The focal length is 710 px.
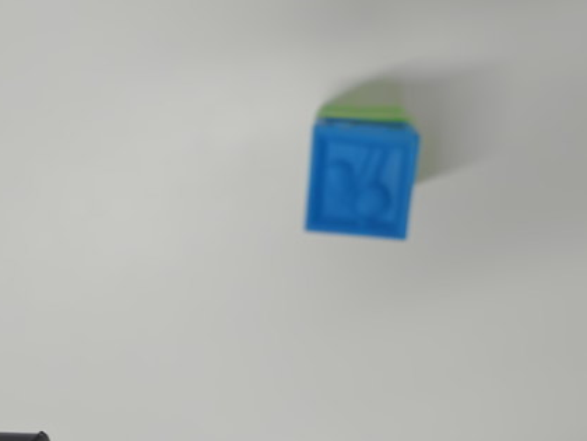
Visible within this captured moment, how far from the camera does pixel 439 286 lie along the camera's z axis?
1.562 ft

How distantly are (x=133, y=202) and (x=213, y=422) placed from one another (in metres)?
0.169

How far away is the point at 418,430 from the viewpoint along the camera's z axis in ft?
1.647

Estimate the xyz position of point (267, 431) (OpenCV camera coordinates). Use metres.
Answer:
(-0.019, 0.155, 0.513)

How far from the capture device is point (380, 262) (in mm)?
476

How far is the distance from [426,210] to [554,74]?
11.5cm

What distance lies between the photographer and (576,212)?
0.456m

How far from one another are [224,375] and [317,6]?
0.845ft

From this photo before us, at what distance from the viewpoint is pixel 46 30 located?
0.463 m

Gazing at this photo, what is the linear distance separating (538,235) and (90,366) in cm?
32.6

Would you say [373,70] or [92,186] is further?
[92,186]

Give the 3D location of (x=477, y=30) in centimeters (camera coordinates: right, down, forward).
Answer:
(11.3, -11.7, 43.8)

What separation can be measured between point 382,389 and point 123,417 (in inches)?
7.46

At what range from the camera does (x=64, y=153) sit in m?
0.480

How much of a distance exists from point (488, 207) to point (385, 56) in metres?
0.118

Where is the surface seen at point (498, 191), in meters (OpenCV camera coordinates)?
(0.134, -0.019, 0.458)

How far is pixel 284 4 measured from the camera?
446 millimetres

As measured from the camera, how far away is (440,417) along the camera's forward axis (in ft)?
1.635

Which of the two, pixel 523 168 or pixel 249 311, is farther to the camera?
pixel 249 311

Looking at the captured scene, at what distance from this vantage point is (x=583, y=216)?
456mm
